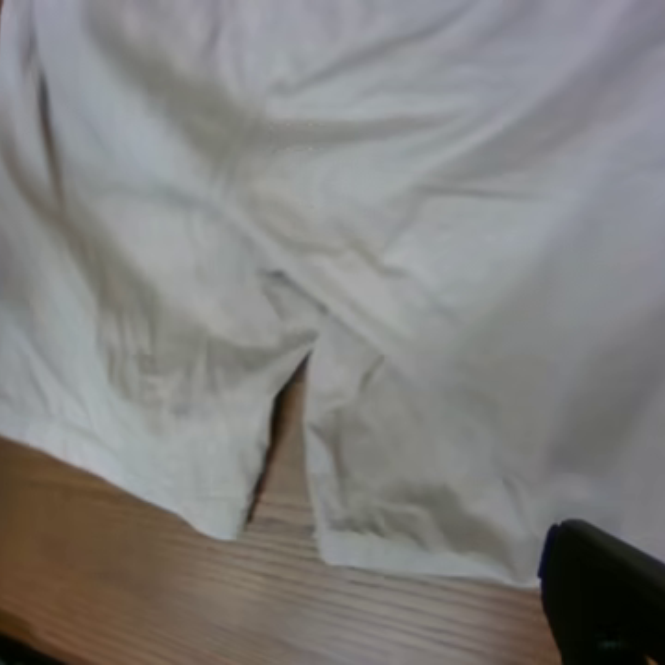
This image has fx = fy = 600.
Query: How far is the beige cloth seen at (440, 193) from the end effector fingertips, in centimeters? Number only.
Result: 32.6
